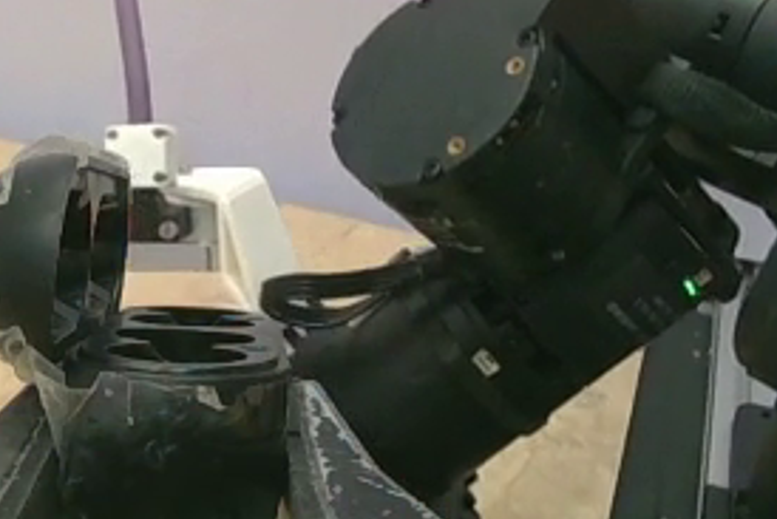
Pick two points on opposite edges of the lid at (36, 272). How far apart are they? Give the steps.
True size ≈ 2.6 cm
Edges: (26, 375), (50, 141)
Apparent size = √((50 - 26)² + (375 - 141)²) = 235 px
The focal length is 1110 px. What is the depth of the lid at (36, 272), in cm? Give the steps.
Depth = focal length × true size / apparent size = 1110 × 2.6 / 235 = 12.3 cm
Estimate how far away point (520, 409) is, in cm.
30.5
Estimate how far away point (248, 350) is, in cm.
12.9
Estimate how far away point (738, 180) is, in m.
0.286
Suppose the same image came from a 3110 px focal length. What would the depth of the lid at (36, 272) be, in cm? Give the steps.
Depth = focal length × true size / apparent size = 3110 × 2.6 / 235 = 34.4 cm
